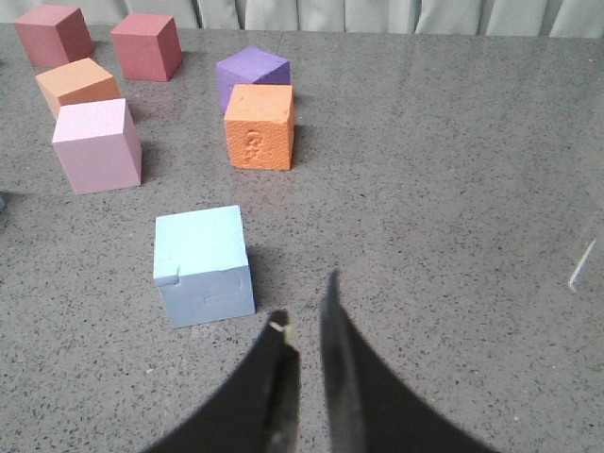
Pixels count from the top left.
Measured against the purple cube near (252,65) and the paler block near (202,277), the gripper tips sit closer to the paler block.
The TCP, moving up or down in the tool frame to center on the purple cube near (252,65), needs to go 4.6 cm up.
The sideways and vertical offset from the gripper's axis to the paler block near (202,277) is 6.8 cm left and 7.6 cm down.
